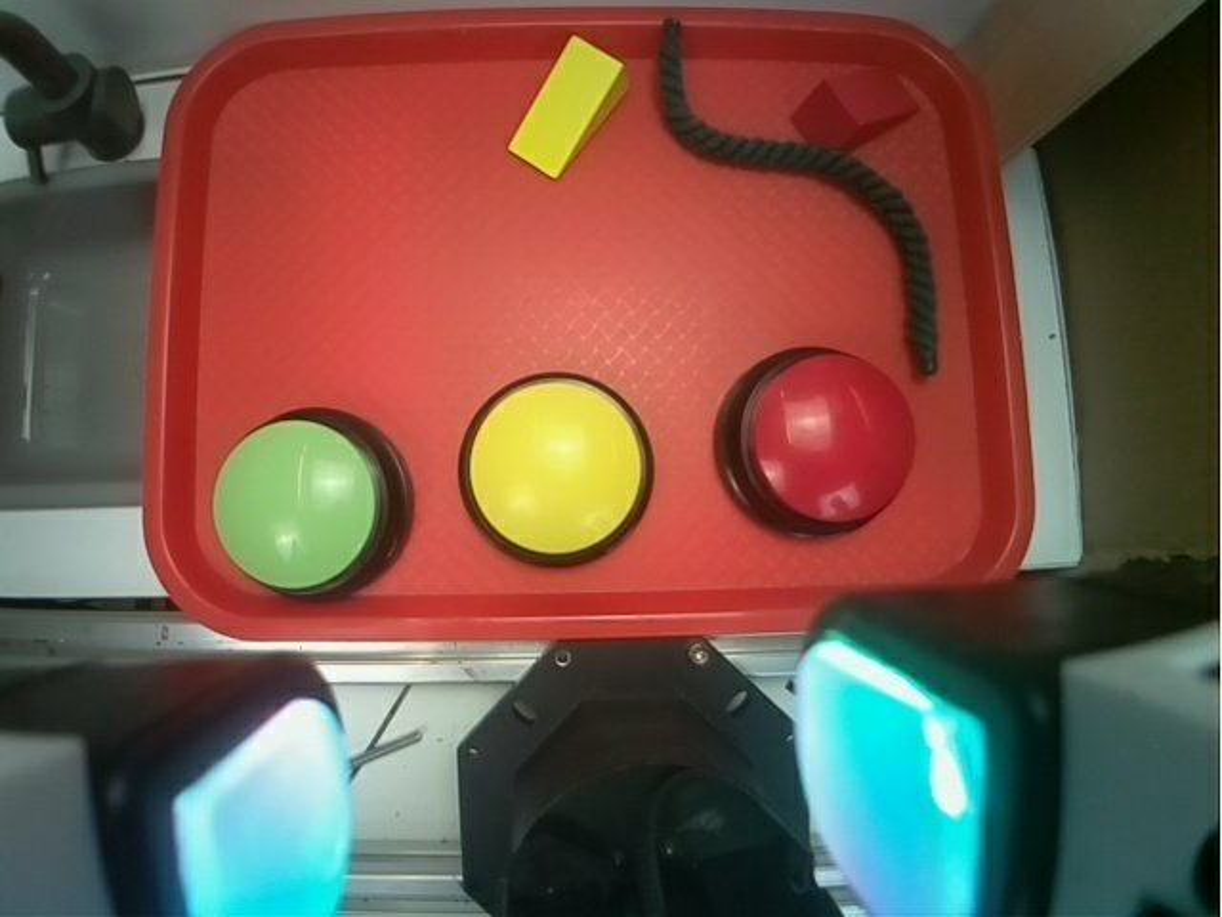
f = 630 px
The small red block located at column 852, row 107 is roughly 3.7 centimeters across.
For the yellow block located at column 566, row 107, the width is 3.3 centimeters.
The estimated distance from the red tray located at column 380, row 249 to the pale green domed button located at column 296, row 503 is 13.0 centimeters.
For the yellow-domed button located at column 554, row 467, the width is 7.9 centimeters.
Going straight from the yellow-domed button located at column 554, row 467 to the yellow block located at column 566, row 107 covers 17.3 centimeters.
